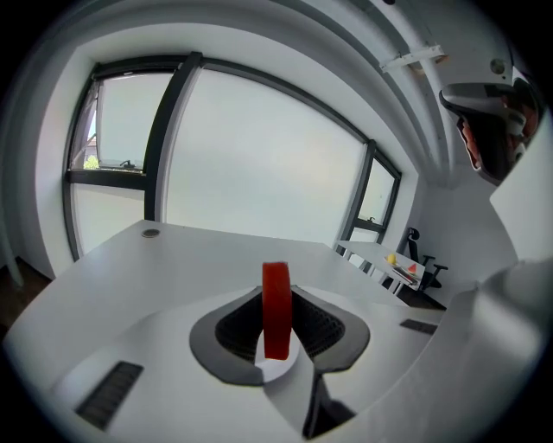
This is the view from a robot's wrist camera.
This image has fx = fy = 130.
Pixel (250,269) and the meat seen at (277,307): which is further from the camera?
pixel (250,269)
Estimate how far from the lens pixel (342,215) is. Give it in inches.
50.0 inches
Which has the larger distance to the camera, pixel (249,115) or pixel (385,145)?
pixel (385,145)
Next: pixel (211,221) or pixel (385,237), which is closer to the camera?
pixel (211,221)
I'd like to know the distance between pixel (342,215) and the meat seen at (277,307). Give it in inches.
54.5 inches
Where along the depth axis is pixel (268,203), counting from the camera (inches)?
37.3 inches
